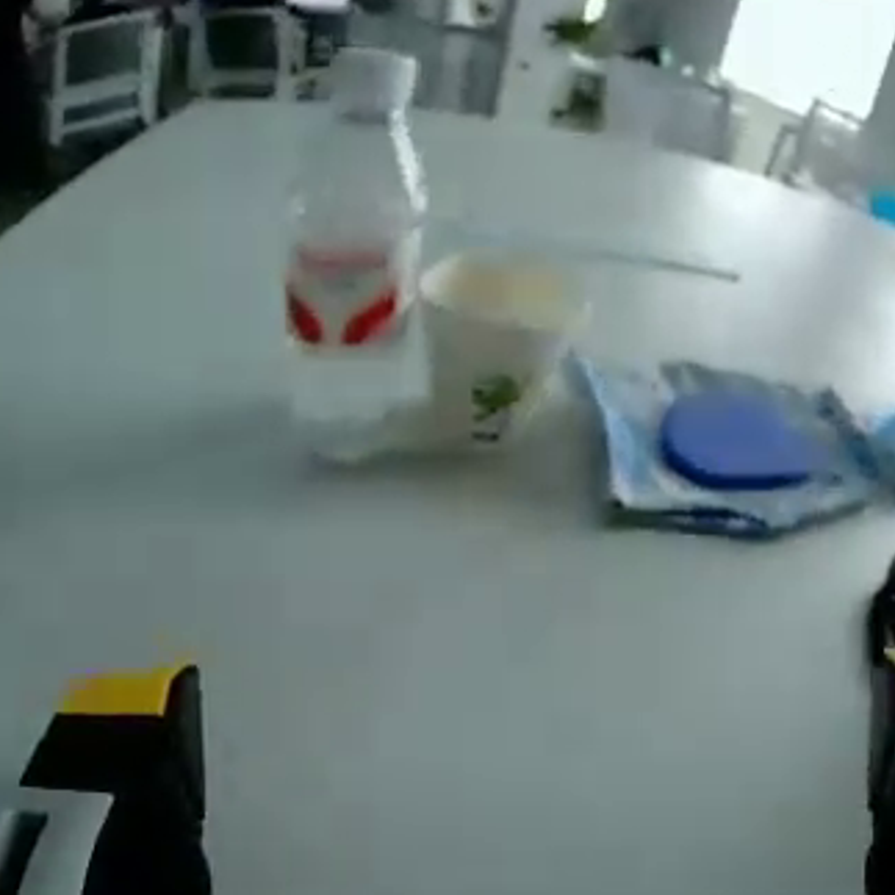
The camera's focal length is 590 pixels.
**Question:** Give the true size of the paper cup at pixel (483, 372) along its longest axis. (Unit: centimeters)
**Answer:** Somewhere around 9.0 cm.

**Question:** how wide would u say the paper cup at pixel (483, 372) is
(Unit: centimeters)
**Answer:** Just about 5.7 cm.

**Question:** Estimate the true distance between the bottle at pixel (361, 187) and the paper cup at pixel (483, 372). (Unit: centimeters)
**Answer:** About 9.2 cm, straight-line.

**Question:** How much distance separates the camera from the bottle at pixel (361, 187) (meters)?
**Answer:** 0.194 m from the camera.

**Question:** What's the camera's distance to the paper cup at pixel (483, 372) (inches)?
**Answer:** Maybe 9.7 in.

